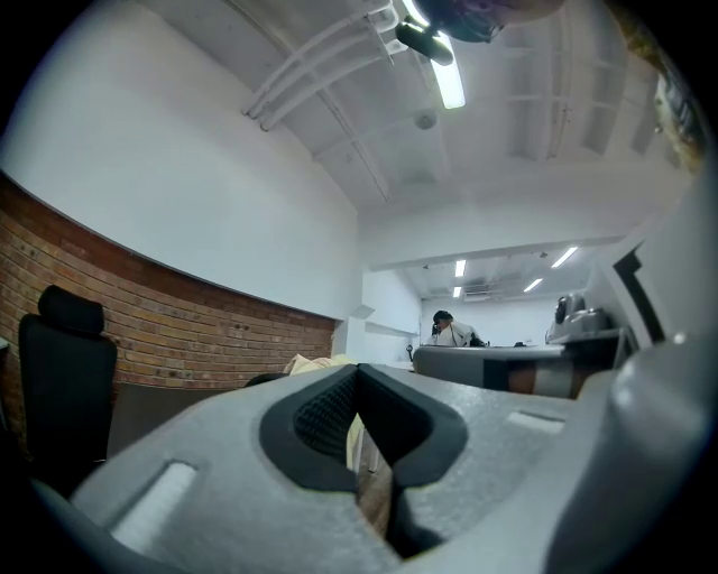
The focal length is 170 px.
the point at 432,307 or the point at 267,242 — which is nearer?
the point at 267,242

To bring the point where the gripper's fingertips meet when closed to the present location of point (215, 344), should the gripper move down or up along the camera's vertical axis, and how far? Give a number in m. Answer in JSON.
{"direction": "down", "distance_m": 0.347}

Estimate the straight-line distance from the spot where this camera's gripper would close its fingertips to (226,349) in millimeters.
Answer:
1312

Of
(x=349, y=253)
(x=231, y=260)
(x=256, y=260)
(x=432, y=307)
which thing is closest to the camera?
(x=231, y=260)

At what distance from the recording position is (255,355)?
114.3cm

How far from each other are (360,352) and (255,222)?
6.124ft

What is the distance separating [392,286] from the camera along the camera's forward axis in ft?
11.513

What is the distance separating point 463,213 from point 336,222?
1564 millimetres

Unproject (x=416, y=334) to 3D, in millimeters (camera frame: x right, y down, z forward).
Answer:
(1915, 1626, 5248)

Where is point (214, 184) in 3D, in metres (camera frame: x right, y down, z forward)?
(-0.933, -0.658, 0.808)

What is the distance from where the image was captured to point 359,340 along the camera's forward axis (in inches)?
84.27

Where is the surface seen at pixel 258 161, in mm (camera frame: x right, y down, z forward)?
(-808, -1003, 1079)

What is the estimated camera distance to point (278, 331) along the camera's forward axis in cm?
135.9

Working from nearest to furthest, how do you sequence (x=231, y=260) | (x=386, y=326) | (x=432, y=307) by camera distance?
1. (x=231, y=260)
2. (x=386, y=326)
3. (x=432, y=307)

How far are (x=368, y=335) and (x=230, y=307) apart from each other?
7.200ft

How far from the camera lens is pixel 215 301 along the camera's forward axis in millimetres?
936

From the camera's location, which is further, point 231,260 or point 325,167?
point 325,167

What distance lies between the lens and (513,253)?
154.1cm

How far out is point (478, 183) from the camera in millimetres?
1729

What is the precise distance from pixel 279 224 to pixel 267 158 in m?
0.617

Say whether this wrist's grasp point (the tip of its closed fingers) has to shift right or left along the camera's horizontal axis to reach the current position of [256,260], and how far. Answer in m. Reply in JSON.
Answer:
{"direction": "left", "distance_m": 0.739}

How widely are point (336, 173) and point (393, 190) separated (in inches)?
35.21

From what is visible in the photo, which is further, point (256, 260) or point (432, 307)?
point (432, 307)

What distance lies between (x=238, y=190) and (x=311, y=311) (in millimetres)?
1173

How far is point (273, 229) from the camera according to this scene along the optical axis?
48.51 inches

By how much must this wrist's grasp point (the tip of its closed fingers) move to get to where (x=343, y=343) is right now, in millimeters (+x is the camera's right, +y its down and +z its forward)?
(-175, 632, 1799)

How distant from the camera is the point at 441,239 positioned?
1.827 meters
